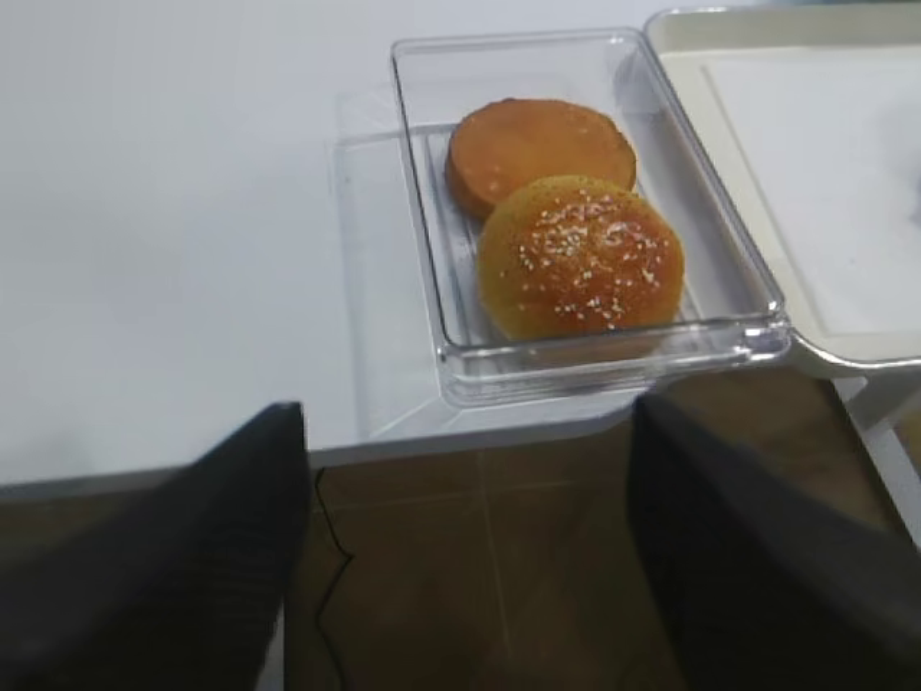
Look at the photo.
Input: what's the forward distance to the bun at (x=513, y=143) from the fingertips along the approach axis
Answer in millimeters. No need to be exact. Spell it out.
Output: two hundred sixty-one millimetres
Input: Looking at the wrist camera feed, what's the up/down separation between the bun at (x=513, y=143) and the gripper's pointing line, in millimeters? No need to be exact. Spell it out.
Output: twenty millimetres up
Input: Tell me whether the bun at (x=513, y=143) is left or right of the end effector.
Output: right
